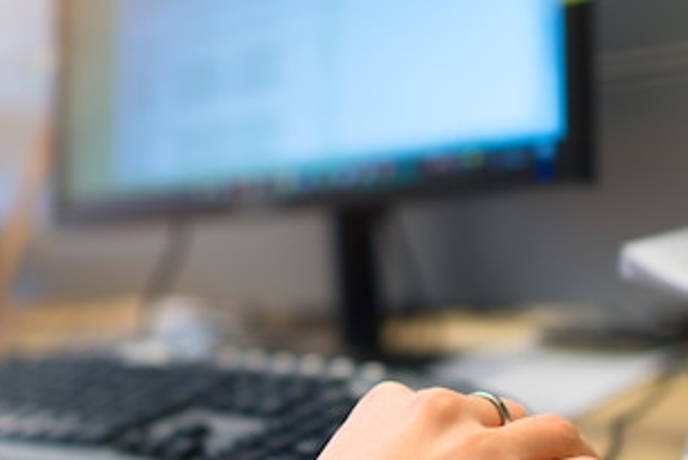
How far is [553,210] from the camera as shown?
3.09 ft

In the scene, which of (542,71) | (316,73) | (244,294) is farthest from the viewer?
(244,294)

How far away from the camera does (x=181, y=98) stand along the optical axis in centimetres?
98

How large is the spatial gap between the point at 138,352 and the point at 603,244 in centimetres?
44

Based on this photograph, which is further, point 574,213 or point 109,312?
point 109,312

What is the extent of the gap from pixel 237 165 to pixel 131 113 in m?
0.19

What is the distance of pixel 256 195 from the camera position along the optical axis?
2.90ft

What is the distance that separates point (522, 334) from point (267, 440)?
1.57 ft

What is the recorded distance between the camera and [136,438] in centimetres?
51

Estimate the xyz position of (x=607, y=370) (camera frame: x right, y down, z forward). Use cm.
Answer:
(20, 11, 72)

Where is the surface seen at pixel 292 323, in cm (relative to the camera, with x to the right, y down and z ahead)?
(-6, 11, 109)

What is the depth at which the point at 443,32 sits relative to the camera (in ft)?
2.49

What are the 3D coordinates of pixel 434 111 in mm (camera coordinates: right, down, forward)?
(71, -93, 757)

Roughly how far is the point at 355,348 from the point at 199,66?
33 cm

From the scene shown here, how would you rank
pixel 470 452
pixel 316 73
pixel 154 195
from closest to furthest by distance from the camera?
pixel 470 452 → pixel 316 73 → pixel 154 195

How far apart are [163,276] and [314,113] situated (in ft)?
1.84

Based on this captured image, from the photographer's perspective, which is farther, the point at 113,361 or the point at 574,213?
the point at 574,213

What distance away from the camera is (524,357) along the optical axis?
0.78 m

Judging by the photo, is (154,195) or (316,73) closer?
(316,73)

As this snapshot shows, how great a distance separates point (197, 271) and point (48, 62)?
407 mm

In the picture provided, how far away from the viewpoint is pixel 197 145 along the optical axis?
37.7 inches

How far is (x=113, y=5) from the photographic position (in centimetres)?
106

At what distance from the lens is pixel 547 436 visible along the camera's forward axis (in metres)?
0.39
